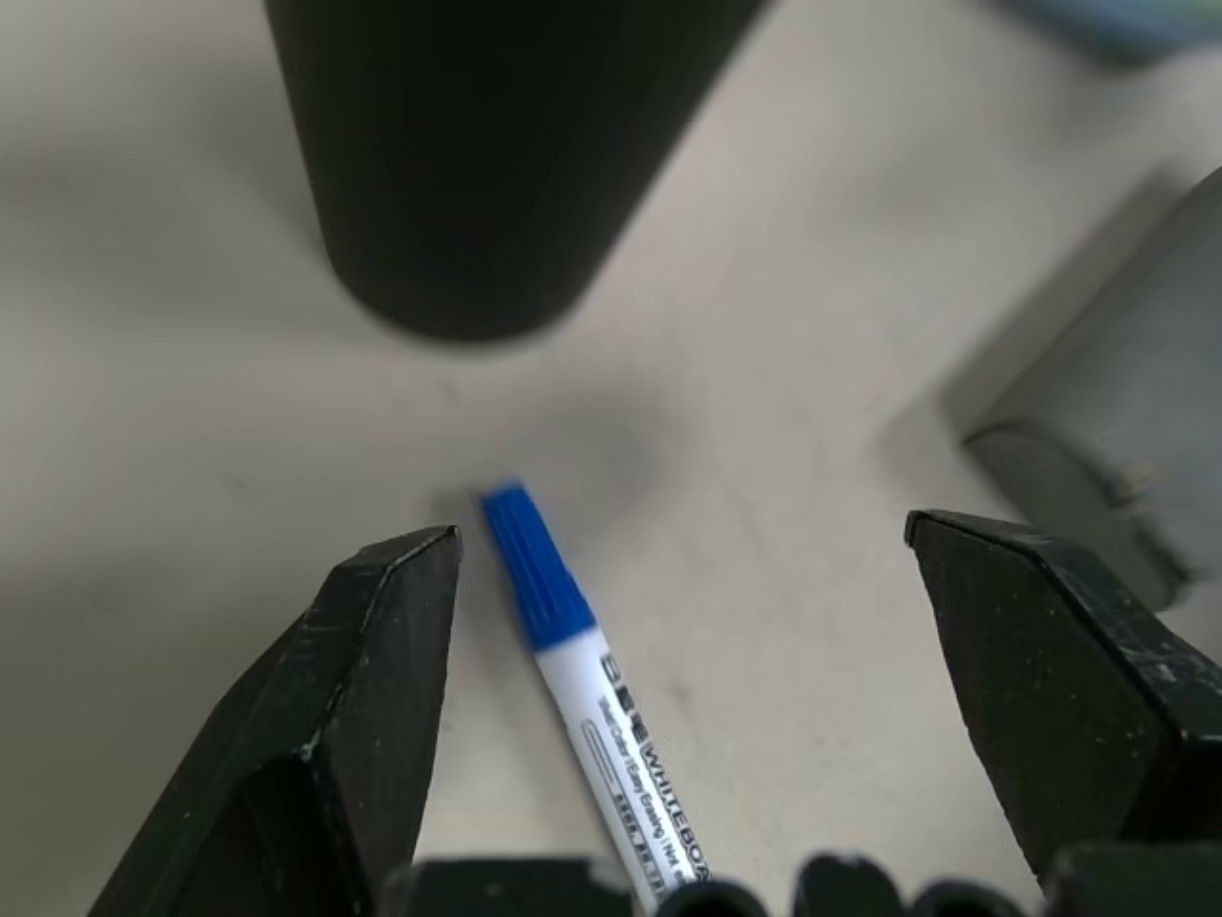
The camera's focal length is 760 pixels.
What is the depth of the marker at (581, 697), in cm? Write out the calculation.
True size: about 1.3 cm
Edges: (557, 708), (624, 679)
Size in pixels = sqrt((624 - 557)^2 + (708 - 679)^2) = 73 px
Depth = focal length * true size / size in pixels = 760 * 1.3 / 73 = 13.5 cm
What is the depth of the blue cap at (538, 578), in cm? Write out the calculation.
True size: about 3.3 cm
Edges: (497, 489), (566, 638)
Size in pixels = sqrt((566 - 497)^2 + (638 - 489)^2) = 164 px
Depth = focal length * true size / size in pixels = 760 * 3.3 / 164 = 15.3 cm
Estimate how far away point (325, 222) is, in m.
0.148
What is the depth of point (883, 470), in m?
0.184
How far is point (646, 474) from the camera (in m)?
0.167
